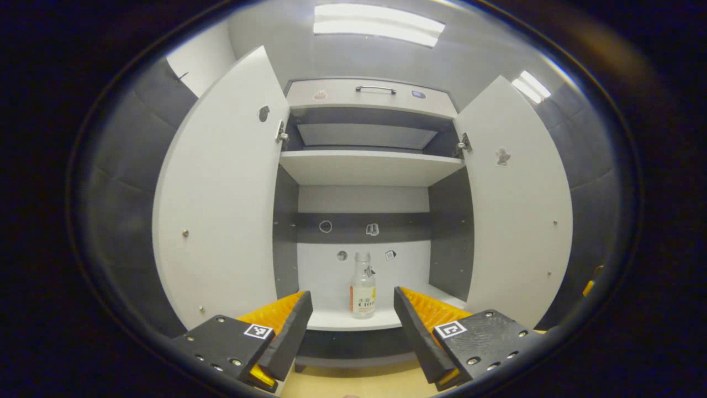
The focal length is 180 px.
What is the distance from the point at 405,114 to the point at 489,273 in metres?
0.529

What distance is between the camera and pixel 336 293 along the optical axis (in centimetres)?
56.3

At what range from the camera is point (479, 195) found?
13.91 inches

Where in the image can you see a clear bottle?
[362, 286]

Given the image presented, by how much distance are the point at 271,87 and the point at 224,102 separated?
0.174 m

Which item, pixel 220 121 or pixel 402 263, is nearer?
pixel 220 121

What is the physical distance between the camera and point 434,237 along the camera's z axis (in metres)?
0.593

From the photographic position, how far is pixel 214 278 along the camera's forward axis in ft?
0.481

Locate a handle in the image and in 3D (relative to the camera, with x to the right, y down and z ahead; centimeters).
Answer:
(375, 89), at (7.2, -39.0, 43.5)

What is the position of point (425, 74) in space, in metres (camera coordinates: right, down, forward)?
(0.587, -1.162, 0.979)

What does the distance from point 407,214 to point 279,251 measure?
0.466m

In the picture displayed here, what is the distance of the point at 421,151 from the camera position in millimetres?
674

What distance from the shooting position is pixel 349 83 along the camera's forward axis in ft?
1.439

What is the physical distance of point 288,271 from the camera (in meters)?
0.460

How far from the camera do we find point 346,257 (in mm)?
591

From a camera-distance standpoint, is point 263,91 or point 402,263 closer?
point 263,91

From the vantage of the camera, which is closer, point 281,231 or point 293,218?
point 281,231

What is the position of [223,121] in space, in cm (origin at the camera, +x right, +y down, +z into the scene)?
(-16.8, -11.8, 16.2)

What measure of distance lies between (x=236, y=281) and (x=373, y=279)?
31.5 centimetres
